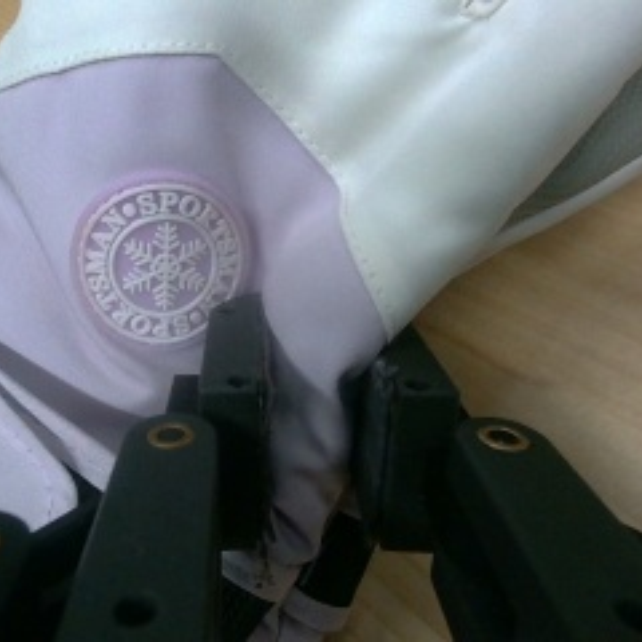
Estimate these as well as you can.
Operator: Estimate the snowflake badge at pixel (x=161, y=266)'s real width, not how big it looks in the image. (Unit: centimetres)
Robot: 2.5 cm
